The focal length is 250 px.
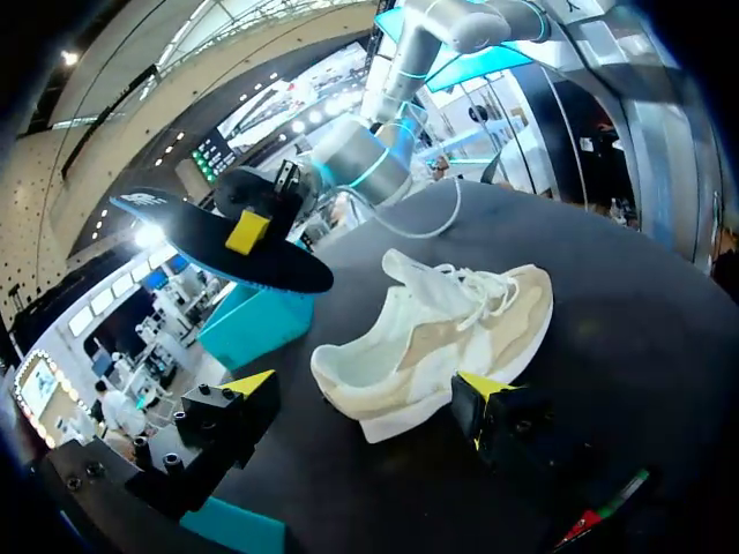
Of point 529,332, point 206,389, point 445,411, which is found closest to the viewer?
point 206,389

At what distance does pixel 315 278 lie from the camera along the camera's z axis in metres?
0.197

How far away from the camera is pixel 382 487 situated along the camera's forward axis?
183 millimetres

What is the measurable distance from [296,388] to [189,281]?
6.613 metres

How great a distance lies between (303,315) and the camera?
554 mm

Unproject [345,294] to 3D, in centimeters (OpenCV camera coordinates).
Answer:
(-5.1, 2.9, 58.9)

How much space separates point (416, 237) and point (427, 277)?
18.53 inches

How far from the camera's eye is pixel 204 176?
533.6 centimetres

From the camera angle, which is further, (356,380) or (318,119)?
(318,119)

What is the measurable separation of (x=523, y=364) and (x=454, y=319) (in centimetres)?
10.2

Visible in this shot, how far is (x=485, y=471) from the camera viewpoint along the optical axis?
0.150 meters

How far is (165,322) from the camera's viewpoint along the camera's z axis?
14.188ft

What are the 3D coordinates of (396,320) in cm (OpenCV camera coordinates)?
(3.3, 4.2, 26.9)

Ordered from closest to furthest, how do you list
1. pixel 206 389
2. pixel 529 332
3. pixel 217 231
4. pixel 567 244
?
1. pixel 206 389
2. pixel 217 231
3. pixel 529 332
4. pixel 567 244

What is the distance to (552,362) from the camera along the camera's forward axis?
193 millimetres

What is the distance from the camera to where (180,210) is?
0.553 feet

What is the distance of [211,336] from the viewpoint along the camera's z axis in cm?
52.1

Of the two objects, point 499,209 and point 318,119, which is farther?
point 318,119

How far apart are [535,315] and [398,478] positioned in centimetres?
21.5

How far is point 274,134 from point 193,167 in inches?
102.98

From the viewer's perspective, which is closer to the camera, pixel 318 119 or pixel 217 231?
pixel 217 231

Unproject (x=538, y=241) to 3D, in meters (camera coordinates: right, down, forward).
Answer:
(0.303, -0.072, 0.350)

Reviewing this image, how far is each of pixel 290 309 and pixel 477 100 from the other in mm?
4063
